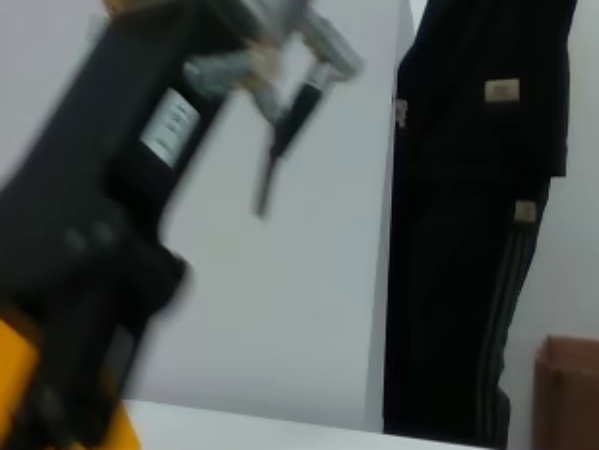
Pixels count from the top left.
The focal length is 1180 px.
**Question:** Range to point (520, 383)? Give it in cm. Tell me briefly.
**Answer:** Point (520, 383) lies at roughly 279.8 centimetres from the camera.

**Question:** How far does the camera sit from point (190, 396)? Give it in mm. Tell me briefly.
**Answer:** From where the picture was taken, point (190, 396) is about 856 millimetres away.

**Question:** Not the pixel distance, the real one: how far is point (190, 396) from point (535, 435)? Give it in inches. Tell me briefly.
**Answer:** As the crow flies, point (190, 396) to point (535, 435) is 81.5 inches.

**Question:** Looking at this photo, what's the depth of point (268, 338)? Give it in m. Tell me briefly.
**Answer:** From the lens, point (268, 338) is about 0.845 metres away.

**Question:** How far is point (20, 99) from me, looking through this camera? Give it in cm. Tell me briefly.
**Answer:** The range from the camera to point (20, 99) is 83.9 centimetres.

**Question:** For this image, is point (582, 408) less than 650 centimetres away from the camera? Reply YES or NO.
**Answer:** YES

